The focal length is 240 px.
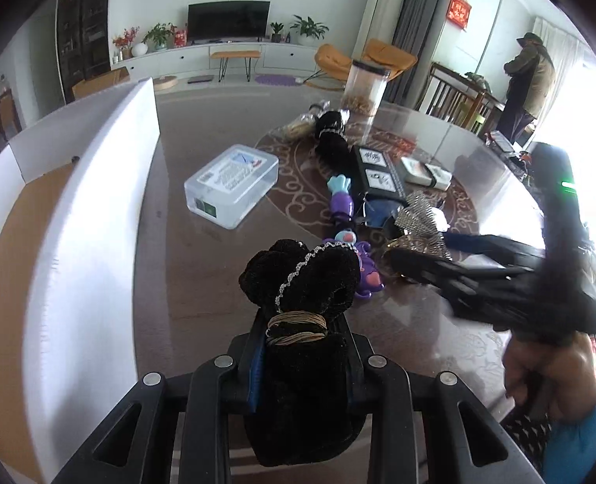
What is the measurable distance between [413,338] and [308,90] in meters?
0.57

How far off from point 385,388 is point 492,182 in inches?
23.94

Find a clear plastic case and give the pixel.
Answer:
(232,185)

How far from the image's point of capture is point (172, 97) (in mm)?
416

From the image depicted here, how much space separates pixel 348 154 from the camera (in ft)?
0.89

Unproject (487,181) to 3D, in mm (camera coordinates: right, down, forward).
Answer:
(438, -147, 418)

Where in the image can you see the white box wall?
(95, 202)

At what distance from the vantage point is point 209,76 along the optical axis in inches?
79.10

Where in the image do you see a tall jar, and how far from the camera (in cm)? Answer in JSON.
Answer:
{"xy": [366, 87], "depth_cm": 41.9}

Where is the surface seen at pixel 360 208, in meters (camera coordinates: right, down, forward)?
(0.059, -0.032, 0.224)

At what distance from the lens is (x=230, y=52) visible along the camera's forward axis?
1.82 metres

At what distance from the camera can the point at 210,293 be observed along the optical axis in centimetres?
17.5

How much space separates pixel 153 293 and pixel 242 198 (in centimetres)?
10.8

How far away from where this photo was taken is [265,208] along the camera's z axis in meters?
0.24

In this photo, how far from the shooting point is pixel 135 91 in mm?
187

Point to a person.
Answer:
(530, 77)

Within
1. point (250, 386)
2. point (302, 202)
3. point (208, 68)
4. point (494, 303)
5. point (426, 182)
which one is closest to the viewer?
point (250, 386)

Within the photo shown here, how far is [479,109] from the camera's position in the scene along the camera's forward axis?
1491mm

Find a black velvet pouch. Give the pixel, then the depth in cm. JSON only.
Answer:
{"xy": [303, 296], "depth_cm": 9.7}

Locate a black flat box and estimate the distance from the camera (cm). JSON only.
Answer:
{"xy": [375, 171], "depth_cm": 25.1}

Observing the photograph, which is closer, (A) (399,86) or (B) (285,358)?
(B) (285,358)

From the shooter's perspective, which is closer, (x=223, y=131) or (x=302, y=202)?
(x=302, y=202)

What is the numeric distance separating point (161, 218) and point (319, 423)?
8.65 inches
